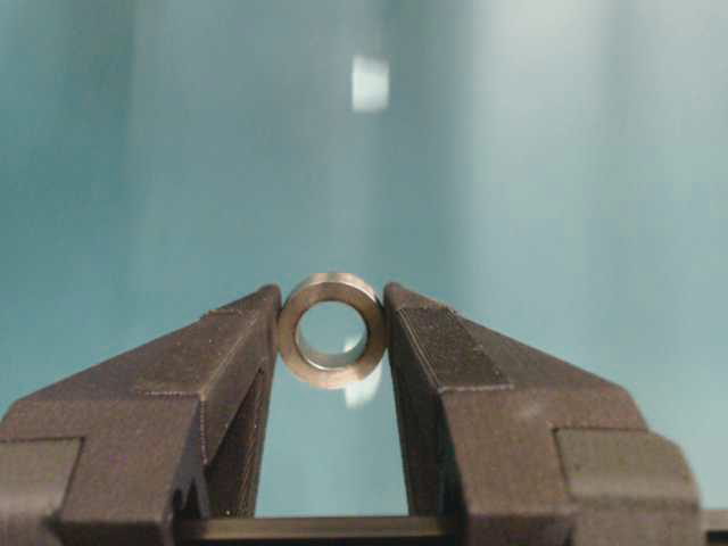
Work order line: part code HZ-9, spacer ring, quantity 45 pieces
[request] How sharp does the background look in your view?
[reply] Blurry, with soft reflections
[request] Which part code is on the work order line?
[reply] HZ-9
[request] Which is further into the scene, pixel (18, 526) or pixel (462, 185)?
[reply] Pixel (462, 185)
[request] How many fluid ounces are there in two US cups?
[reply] There are 16 US fluid ounces in two US cups.
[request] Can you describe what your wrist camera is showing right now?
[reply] Two dark brownish-grey gripper fingers reach in from the bottom of the view, with a small metal ring between their tips. Behind them is a smooth, pale blue-green surface with soft, blurry reflections.
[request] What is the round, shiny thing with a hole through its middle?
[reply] It's a small metal ring, like a washer or a short spacer.
